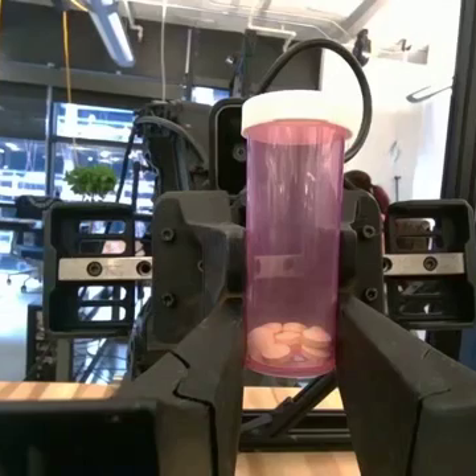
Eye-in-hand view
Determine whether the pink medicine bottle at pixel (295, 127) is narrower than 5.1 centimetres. yes
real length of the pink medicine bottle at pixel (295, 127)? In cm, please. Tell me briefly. Probably 6.2 centimetres.
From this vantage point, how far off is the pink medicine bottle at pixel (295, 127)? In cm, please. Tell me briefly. It's roughly 9.2 centimetres from the lens.
